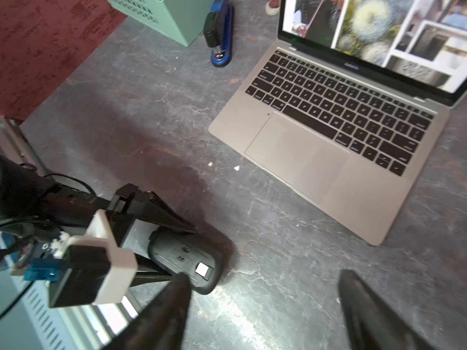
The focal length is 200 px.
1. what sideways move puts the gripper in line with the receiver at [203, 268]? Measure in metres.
0.076 to the left
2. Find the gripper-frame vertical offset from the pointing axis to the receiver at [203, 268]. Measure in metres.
0.124 down
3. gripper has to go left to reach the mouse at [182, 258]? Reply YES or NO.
YES
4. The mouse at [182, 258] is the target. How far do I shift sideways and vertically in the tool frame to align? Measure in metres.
0.104 to the left, 0.118 down
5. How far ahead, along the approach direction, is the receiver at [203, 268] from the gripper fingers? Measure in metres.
0.106
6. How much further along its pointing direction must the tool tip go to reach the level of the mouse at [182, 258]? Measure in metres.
0.115
